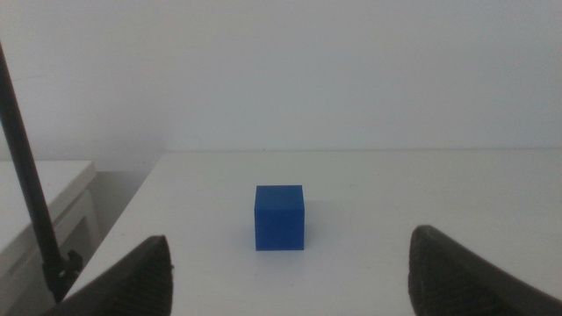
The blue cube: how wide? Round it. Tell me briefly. To grasp the blue cube, the gripper must open about 5 centimeters.
